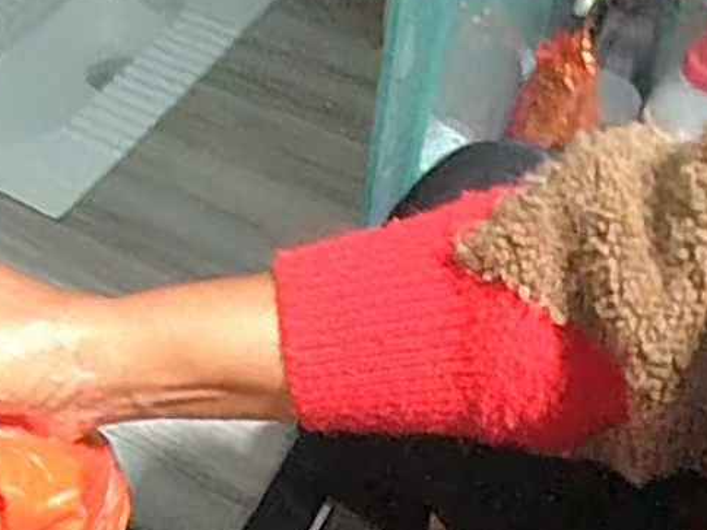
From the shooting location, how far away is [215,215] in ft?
3.50

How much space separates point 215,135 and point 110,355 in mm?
927

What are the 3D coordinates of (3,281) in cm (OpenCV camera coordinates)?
(-12.1, 0.6, 29.7)

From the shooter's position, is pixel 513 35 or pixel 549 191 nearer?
pixel 549 191

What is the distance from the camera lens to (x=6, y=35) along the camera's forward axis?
135.6cm

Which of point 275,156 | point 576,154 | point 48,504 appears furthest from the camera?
point 275,156

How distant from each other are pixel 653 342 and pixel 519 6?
552mm

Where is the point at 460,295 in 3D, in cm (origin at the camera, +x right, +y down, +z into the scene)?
(3.6, 1.0, 30.3)

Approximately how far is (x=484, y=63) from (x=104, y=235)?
0.48m

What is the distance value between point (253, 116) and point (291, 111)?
0.173 ft

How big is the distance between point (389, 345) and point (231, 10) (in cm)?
112.2

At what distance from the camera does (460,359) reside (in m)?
0.31

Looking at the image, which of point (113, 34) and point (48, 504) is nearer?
point (48, 504)

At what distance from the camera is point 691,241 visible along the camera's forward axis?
0.28 meters

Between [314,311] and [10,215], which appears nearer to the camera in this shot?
[314,311]

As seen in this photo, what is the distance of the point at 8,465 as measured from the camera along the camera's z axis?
27.5 cm

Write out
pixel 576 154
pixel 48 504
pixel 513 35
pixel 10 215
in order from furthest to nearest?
pixel 10 215, pixel 513 35, pixel 576 154, pixel 48 504

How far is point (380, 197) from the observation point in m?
0.64

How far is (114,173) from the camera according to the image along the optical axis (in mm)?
1087

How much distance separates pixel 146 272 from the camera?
101.6 centimetres

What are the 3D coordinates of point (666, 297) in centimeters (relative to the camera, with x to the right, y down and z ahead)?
(9.7, 1.0, 28.3)

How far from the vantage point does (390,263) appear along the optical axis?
314 millimetres

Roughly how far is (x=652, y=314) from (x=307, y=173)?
89.9 centimetres
